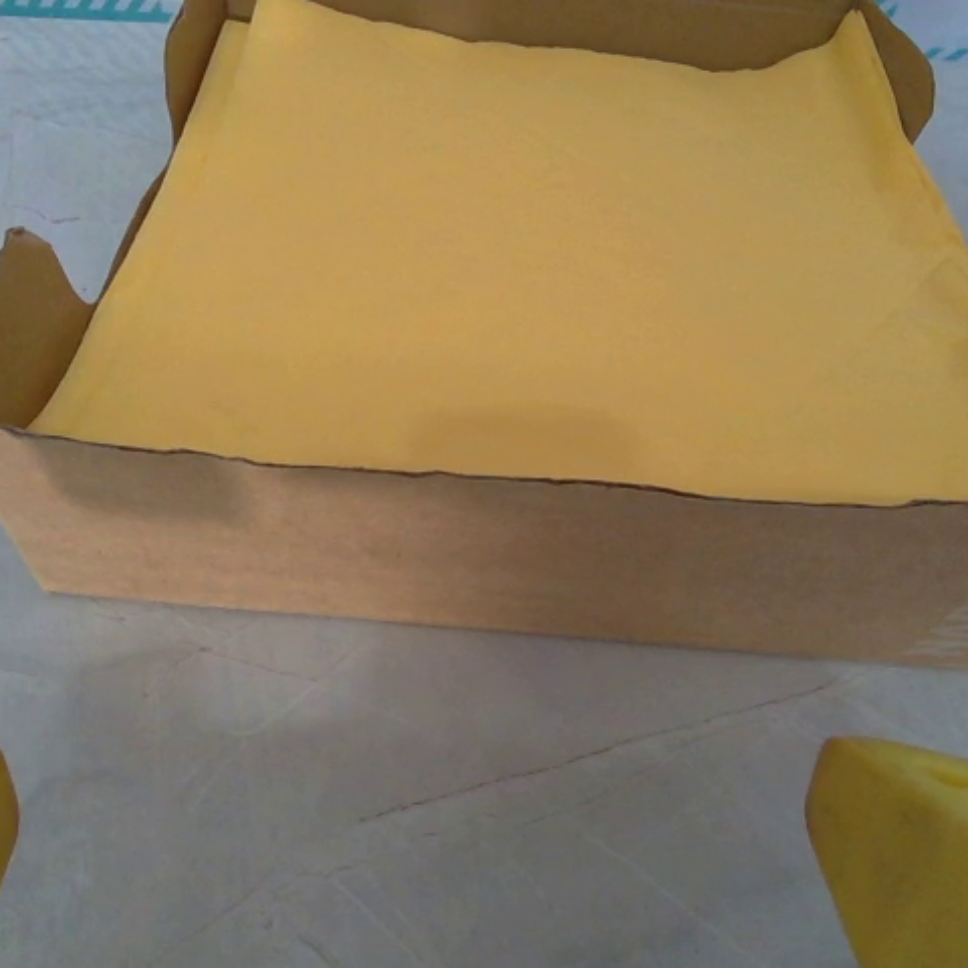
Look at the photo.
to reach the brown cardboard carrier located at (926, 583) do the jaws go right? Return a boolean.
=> true
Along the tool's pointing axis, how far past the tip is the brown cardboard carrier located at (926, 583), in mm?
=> 48 mm
